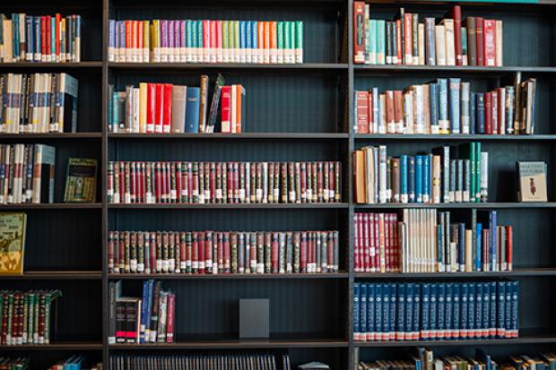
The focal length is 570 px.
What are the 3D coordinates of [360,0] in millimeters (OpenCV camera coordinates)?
(461, -1037, 3197)

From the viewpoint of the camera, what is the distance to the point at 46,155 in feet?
10.2

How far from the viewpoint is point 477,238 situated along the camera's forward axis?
311 cm

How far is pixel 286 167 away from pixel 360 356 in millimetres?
1209

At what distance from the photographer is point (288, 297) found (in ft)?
10.9

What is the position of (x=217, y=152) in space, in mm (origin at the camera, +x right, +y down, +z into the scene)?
(-352, -188, 3316)

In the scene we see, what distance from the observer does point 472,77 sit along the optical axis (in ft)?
11.0

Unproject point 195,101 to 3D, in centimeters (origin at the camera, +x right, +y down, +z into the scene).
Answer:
(-45, -45, 310)

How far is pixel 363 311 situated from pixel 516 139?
4.19 ft

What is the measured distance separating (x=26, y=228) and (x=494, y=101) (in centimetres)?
274

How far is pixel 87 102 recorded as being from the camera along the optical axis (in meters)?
3.31

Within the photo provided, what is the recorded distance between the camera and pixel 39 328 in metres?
3.02

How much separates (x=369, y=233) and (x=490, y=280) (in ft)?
2.61

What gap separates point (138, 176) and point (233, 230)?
64cm

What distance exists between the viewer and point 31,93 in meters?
3.03

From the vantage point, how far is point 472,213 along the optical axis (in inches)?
122

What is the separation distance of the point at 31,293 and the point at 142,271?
2.01 ft

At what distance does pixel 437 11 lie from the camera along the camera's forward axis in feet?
11.0
